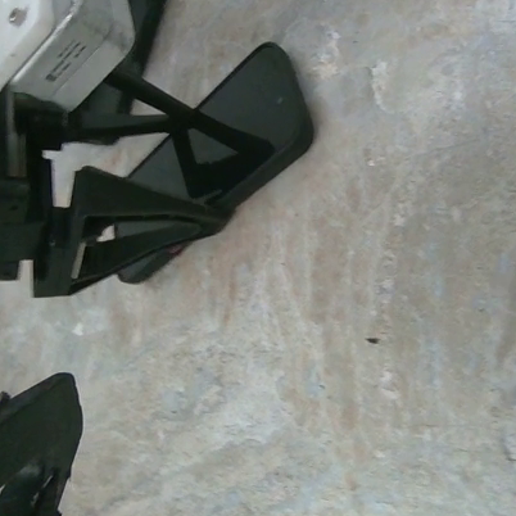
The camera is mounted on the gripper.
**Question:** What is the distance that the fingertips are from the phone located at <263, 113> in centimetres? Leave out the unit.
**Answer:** 17.7

